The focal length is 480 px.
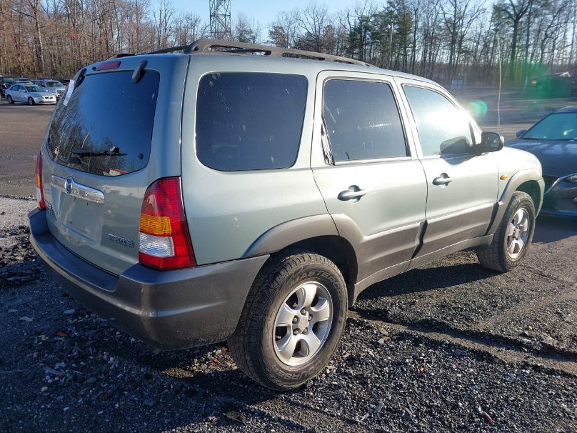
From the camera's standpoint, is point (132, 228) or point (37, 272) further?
point (37, 272)

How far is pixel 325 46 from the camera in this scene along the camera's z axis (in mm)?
51267

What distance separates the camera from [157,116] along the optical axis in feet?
8.03

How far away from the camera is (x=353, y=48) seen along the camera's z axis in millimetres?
59358

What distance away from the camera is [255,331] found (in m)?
2.68

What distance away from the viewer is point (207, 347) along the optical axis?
136 inches

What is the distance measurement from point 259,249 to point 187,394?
1035 mm

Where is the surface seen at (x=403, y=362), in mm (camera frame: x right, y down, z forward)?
(784, 993, 3275)

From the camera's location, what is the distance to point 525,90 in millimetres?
50662

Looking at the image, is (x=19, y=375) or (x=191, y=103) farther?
(x=19, y=375)

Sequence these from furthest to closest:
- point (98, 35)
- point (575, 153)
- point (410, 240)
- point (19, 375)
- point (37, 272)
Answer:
point (98, 35) → point (575, 153) → point (37, 272) → point (410, 240) → point (19, 375)

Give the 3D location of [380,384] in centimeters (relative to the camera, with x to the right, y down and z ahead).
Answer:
(58, 105, 302)

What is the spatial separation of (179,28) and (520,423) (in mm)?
65892

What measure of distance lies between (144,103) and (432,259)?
2.71 m

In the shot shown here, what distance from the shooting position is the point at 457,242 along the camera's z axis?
4.27 meters

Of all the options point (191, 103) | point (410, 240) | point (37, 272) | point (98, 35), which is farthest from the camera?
point (98, 35)

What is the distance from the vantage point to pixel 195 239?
241 centimetres

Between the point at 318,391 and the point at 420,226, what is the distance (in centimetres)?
152

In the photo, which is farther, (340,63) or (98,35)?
(98,35)

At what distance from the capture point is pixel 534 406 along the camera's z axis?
2.83 meters

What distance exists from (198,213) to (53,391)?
4.96 feet

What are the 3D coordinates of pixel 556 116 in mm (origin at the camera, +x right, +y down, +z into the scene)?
(4611, -1725, 8335)

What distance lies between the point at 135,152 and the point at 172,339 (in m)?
0.99
